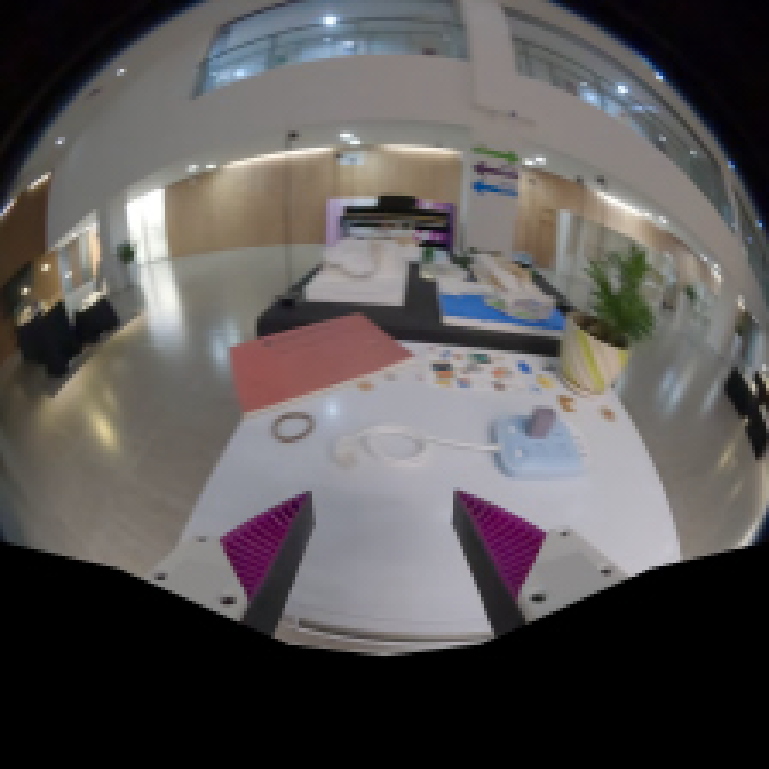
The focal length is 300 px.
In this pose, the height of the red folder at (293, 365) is 2.1 centimeters.
